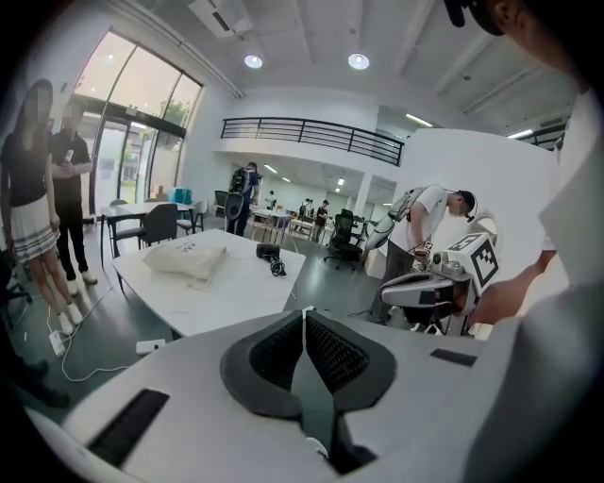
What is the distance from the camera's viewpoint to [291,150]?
3.96 metres

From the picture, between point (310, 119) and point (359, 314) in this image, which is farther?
point (310, 119)

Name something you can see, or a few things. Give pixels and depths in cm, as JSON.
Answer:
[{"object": "dryer", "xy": [270, 251], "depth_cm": 71.0}, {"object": "bag", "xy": [189, 258], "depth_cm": 44.0}]

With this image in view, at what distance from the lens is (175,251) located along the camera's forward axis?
431 mm

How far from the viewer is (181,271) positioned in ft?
1.35

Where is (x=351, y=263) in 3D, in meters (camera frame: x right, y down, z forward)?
(1.131, 0.531, 3.205)

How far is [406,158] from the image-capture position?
10.448ft

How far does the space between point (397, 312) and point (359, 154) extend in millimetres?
4123

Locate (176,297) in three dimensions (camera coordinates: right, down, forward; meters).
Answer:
(-0.378, 0.170, 0.328)

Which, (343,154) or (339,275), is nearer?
(339,275)

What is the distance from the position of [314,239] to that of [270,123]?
13.917ft

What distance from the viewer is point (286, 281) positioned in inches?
22.79

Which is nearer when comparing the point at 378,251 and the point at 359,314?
the point at 359,314

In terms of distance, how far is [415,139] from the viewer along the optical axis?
2670mm

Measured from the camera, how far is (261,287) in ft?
1.65

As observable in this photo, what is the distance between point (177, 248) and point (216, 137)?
598.1cm

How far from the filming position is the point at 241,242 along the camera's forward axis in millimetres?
846

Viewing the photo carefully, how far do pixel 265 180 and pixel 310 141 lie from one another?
2674mm
